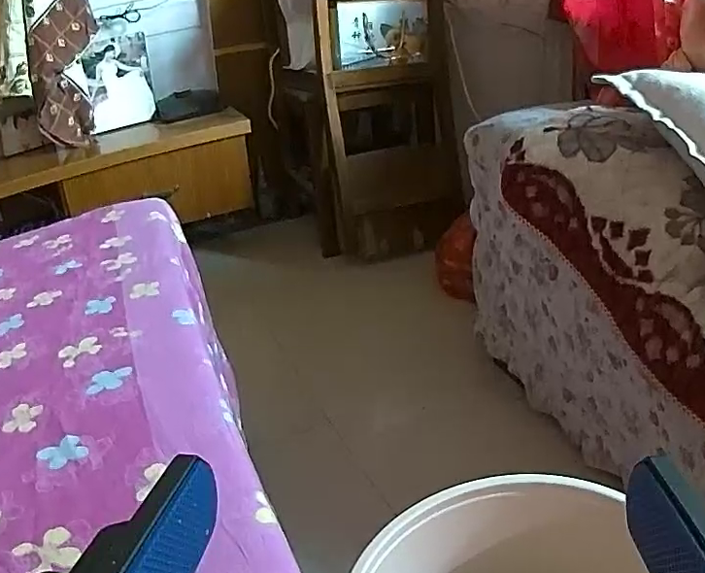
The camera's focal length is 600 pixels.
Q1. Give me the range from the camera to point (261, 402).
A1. Approx. 45.8 inches.

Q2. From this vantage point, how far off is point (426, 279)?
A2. Approx. 60.3 inches.

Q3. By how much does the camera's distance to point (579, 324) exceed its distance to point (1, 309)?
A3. Approx. 7.0 inches.

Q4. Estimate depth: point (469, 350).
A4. Approx. 48.9 inches.

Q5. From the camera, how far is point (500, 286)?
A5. Approx. 40.9 inches.

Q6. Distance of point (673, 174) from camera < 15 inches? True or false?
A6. False.

